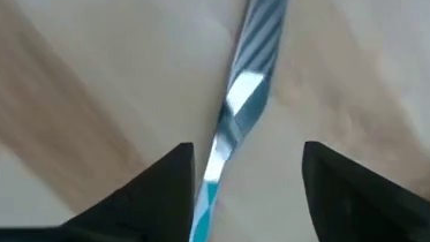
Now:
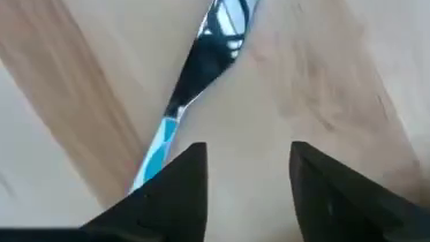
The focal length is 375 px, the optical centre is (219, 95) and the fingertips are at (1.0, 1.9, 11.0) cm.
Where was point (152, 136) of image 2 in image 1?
[195, 202]
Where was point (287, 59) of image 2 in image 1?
[310, 97]
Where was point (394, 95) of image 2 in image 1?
[409, 110]
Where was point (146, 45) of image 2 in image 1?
[174, 112]
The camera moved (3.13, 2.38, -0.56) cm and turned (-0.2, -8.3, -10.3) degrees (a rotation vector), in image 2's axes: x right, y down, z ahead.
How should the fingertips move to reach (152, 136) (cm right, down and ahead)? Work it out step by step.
Match in image 1: (195, 202)
Lens distortion: small
With the camera's turn undone = (195, 202) rotated by (0.2, 8.3, 10.3) degrees = (231, 199)
Parallax in x = 231 − 152 = 79 px
Pixels from centre = 231 − 219 = 12 px
Depth = (focal length × move right − pixels from centre × move ahead) ÷ parallax = (375 × 3.13 − 12 × (-0.56)) ÷ 79 = (1173.75 − (-6.72)) ÷ 79 = 1180.47 ÷ 79 = 14.9 cm
Right of the camera = (x − centre x) × depth ÷ focal length = (152 − 219) × 14.9 ÷ 375 = -2.7 cm
Down from the camera = (y − centre y) × depth ÷ focal length = (136 − 95) × 14.9 ÷ 375 = 1.6 cm
From the fingertips = (right, down, depth) − fingertips = (-2.7, 1.6, 14.9) − (1.0, 1.9, 11.0) = (-3.7, -0.3, 3.9) cm
Is that point where the fingertips would close? no
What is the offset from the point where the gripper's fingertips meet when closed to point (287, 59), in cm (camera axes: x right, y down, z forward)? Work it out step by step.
Match in image 1: (310, 97)
Lens distortion: small
With the camera's turn undone = (310, 97) rotated by (0.2, 8.3, 10.3) degrees = (368, 118)
Parallax in x = 368 − 287 = 81 px
Pixels from centre = 368 − 219 = 149 px
Depth = (focal length × move right − pixels from centre × move ahead) ÷ parallax = (375 × 3.13 − 149 × (-0.56)) ÷ 81 = (1173.75 − (-83.44)) ÷ 81 = 1257.19 ÷ 81 = 15.5 cm
Right of the camera = (x − centre x) × depth ÷ focal length = (287 − 219) × 15.5 ÷ 375 = 2.8 cm
Down from the camera = (y − centre y) × depth ÷ focal length = (59 − 95) × 15.5 ÷ 375 = -1.5 cm
From the fingertips = (right, down, depth) − fingertips = (2.8, -1.5, 15.5) − (1.0, 1.9, 11.0) = (1.8, -3.4, 4.5) cm
Is that point where the fingertips would close? no
